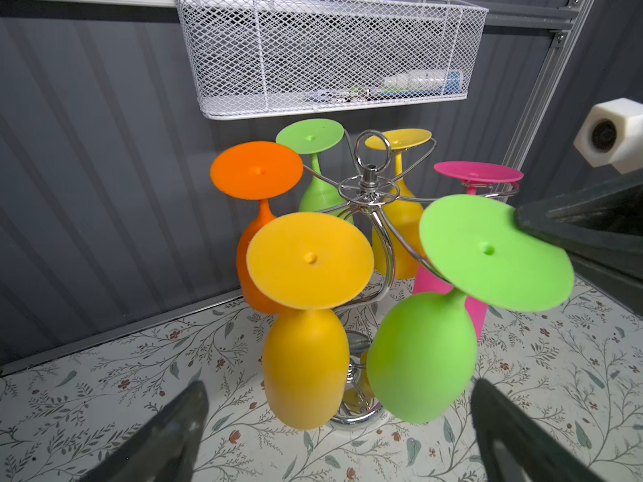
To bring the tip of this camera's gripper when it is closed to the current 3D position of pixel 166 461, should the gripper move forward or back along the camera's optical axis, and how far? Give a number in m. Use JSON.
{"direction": "back", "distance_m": 0.017}

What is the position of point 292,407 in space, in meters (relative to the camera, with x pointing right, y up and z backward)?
(-0.022, -0.126, -0.220)

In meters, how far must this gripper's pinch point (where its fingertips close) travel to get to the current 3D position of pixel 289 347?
0.108

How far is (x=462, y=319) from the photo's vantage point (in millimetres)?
174

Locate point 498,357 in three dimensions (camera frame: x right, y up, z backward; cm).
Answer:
(31.5, -19.4, -46.0)

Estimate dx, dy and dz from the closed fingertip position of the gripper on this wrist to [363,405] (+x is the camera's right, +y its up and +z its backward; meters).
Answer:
(0.058, -0.175, -0.299)

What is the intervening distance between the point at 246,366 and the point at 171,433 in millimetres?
419

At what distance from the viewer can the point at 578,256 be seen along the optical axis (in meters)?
0.133

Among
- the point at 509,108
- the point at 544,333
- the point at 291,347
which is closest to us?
the point at 291,347

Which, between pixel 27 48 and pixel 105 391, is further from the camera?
pixel 105 391

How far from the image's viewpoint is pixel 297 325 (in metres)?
0.196

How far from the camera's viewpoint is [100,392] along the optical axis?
437 mm

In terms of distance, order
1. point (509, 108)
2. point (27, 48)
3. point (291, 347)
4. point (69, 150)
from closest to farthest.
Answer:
point (291, 347) → point (27, 48) → point (69, 150) → point (509, 108)

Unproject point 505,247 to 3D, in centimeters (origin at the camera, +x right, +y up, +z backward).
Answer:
(9.6, -0.3, -13.4)

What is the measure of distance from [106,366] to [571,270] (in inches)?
24.09

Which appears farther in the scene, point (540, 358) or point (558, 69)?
point (558, 69)

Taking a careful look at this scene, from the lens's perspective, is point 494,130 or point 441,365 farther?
point 494,130

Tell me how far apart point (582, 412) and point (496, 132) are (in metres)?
0.589

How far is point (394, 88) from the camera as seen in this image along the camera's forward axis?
402 millimetres

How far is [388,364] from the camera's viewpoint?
202mm

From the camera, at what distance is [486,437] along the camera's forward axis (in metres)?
0.081

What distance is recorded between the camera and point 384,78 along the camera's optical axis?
0.388 meters

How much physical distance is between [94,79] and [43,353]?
43.6 centimetres

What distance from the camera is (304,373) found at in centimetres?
19.8

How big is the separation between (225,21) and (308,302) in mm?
271

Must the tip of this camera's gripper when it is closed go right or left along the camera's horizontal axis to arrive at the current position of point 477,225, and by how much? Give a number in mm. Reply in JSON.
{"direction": "right", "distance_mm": 80}

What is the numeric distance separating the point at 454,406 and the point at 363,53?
0.498 m
